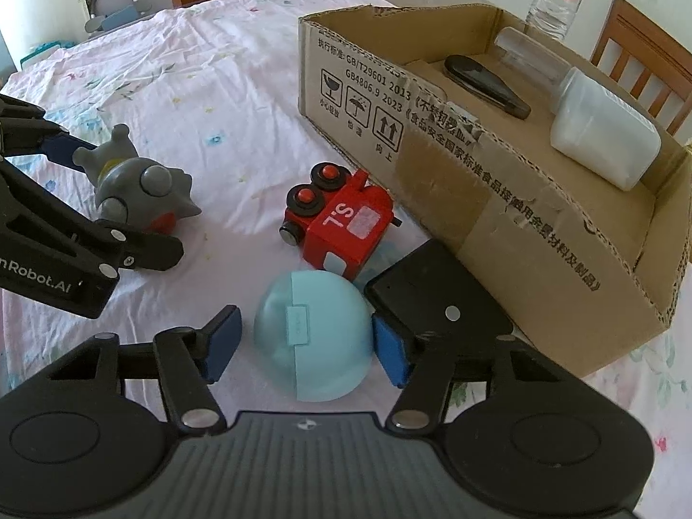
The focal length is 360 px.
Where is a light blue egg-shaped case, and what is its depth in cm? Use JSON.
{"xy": [314, 336], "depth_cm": 12.4}
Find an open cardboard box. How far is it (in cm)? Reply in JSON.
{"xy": [486, 173], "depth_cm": 13.5}
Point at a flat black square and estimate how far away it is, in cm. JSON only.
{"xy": [438, 312], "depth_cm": 15.9}
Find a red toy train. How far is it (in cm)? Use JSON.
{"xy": [338, 221], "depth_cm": 16.4}
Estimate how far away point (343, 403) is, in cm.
14.2
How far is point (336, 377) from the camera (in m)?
0.121
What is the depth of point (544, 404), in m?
0.053
